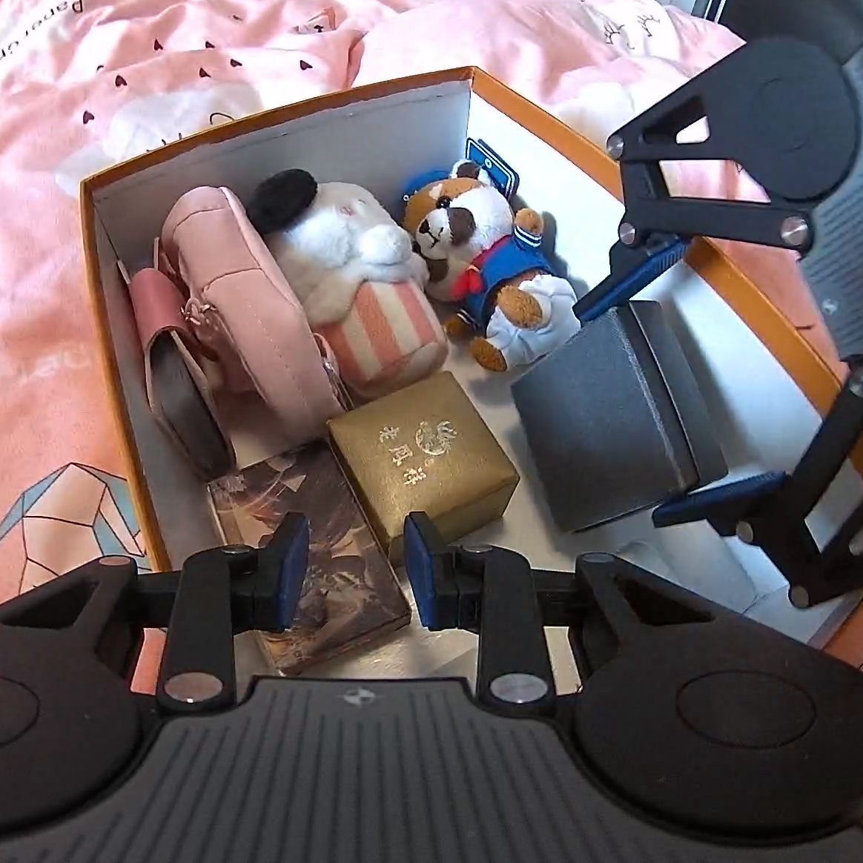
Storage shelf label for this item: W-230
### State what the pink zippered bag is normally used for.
Carrying small personal items

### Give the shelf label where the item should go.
W-230

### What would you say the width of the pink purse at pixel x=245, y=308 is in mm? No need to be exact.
44

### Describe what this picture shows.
Black grippers with blue-tipped fingers are seen over an open orange-rimmed box on pink bedding, holding two plush toys, pink bags, a gold box, a dark grey box and a flat illustrated item.

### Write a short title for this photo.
Plush toys and keepsakes in a box

